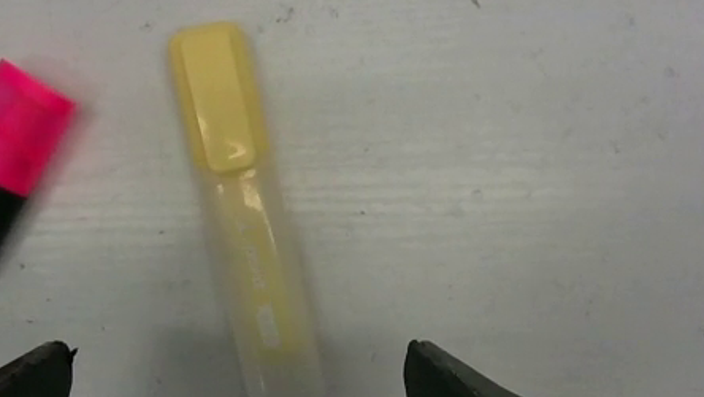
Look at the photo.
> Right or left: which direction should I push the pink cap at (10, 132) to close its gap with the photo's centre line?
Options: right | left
right
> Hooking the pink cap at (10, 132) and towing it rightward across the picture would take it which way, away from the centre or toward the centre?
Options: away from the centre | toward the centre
toward the centre
